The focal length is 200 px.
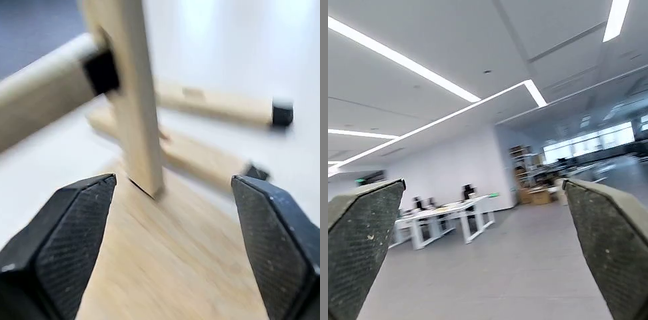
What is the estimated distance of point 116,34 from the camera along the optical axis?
10.2 centimetres

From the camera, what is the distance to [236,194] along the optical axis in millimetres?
92

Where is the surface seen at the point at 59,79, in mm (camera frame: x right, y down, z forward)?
(-47, -38, 103)

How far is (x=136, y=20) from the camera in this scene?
0.322 ft

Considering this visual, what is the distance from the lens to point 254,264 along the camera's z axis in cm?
7.2

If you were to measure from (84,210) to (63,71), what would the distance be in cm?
7.0

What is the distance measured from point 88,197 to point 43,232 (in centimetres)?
2.1

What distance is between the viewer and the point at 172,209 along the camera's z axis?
0.173m

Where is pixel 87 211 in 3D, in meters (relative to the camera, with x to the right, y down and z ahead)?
(-0.026, 0.019, 0.074)

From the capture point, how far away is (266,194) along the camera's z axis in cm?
6.5

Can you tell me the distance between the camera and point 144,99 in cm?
12.4

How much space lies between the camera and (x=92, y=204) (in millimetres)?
79

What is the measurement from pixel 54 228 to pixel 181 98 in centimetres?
23.6

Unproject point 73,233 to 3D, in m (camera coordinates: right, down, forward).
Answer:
(-0.027, 0.023, 0.064)

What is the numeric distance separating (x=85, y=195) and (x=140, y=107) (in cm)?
7.0

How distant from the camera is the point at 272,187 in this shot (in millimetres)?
71

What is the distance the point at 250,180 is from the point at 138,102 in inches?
3.07
